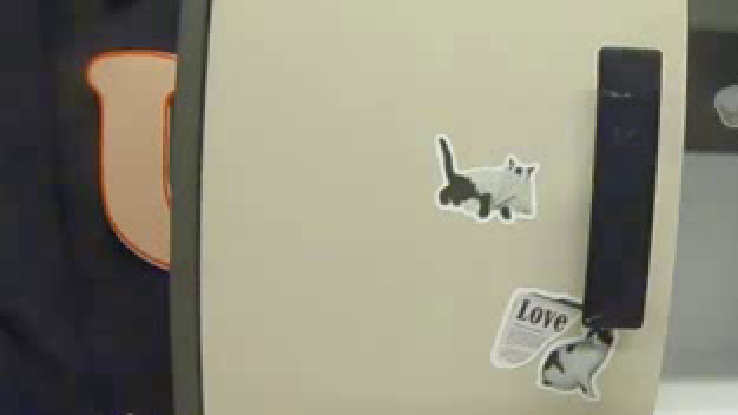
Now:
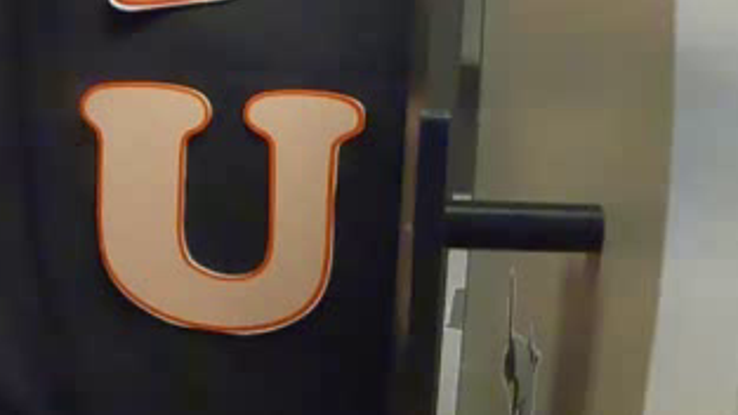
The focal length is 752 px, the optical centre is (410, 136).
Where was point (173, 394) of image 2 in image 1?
[163, 332]
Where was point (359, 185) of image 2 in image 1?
hidden
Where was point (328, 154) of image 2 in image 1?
hidden
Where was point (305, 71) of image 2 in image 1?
hidden
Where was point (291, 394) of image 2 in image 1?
hidden
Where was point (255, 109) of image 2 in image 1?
hidden
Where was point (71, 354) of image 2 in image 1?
[83, 295]
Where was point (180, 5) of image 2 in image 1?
out of view
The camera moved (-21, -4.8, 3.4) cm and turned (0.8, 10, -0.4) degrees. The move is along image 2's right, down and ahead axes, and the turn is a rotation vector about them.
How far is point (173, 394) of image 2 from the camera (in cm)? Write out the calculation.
Same point in image 1: (163, 332)
Lens distortion: too large to triangulate
Depth ≈ 85.7 cm
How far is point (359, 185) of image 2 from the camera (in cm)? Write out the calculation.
Same point in image 1: hidden, so can't triangulate
Depth ≈ 81.2 cm
